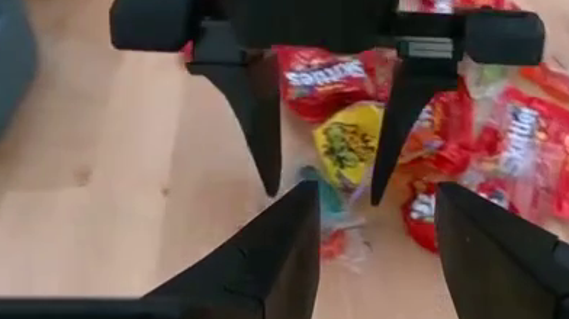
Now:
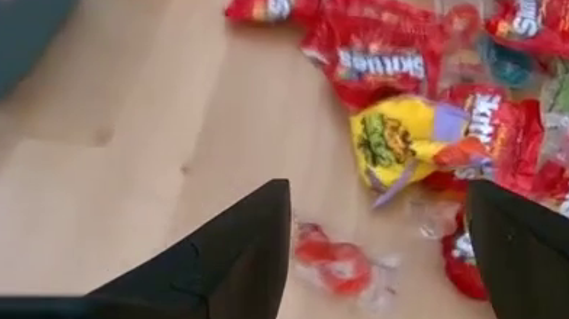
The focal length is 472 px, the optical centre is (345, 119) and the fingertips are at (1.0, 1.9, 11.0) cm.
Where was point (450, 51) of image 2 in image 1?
[382, 49]
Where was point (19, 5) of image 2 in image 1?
out of view
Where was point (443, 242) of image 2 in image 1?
[402, 209]
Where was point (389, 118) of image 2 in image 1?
[347, 124]
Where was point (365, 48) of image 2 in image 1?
[307, 63]
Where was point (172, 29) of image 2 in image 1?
[129, 71]
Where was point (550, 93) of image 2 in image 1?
[475, 70]
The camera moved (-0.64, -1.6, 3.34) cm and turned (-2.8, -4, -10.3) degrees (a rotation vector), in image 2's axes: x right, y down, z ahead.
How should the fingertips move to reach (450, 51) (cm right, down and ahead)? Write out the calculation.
Match in image 1: (382, 49)
Lens distortion: small
Without the rotation = (382, 49) rotated by (2.8, 4, 10.3) degrees = (430, 36)
Disparity in x = 430 - 450 = -20 px
Pixels from centre = 430 - 345 = 85 px
Depth = (focal length * move right - pixels from centre * move ahead) / disparity = (472 * (-0.64) - 85 * 3.34) / (-20) = (-302.08 - 283.9) / (-20) = -585.98 / (-20) = 29.3 cm
Right of the camera = (x - centre x) * depth / focal length = (450 - 345) * 29.3 / 472 = 6.5 cm
Down from the camera = (y - centre y) * depth / focal length = (51 - 119) * 29.3 / 472 = -4.2 cm
Offset = (right, down, depth) - fingertips = (6.5, -4.2, 29.3) - (1.0, 1.9, 11.0) = (5.5, -6.1, 18.3) cm
Between the fingers? no
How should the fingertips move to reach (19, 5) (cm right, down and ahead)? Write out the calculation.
Match in image 1: out of view, so can't triangulate
Estimated depth: about 24.5 cm
Right of the camera: about -17.1 cm
Down from the camera: about -6.0 cm
Offset = (right, down, depth) - fingertips = (-17.1, -6.0, 24.5) - (1.0, 1.9, 11.0) = (-18.1, -7.9, 13.5) cm
Between the fingers? no
